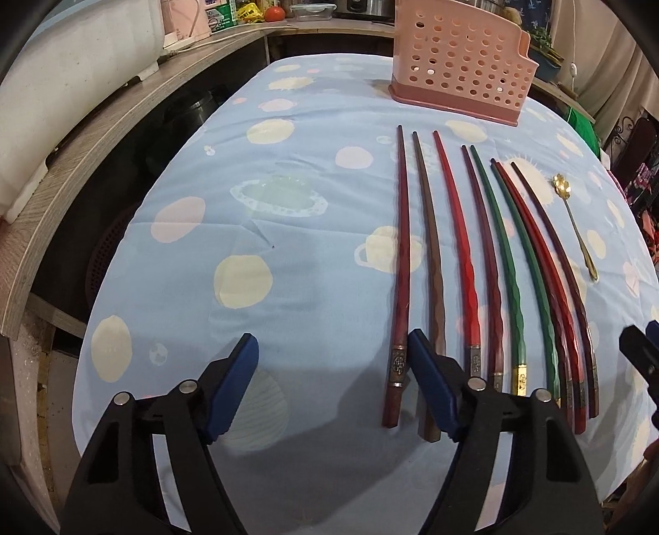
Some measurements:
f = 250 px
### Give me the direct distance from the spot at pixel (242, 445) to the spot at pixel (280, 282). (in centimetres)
Roughly 9.0 cm in a straight line.

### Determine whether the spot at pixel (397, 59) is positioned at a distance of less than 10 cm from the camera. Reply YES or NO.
NO

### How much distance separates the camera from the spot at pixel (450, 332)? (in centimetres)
It's about 12.1 cm away.

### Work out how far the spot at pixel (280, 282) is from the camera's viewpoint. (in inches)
Estimated at 5.4 in.

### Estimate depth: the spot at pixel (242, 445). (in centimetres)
Looks like 9.6 cm.

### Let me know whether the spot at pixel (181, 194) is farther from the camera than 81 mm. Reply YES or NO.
YES

